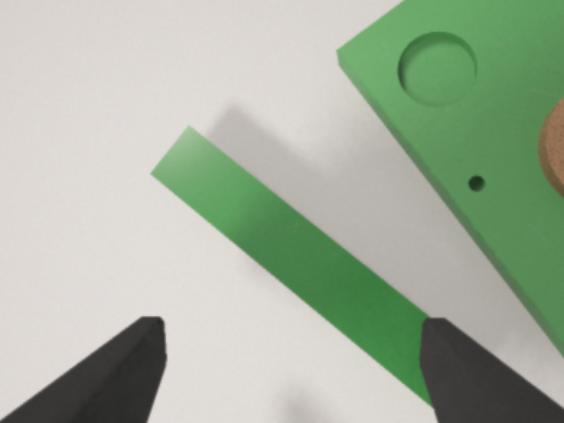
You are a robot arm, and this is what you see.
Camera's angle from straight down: 12°
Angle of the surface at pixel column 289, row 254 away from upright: 90°
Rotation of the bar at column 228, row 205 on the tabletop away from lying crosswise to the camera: 39°
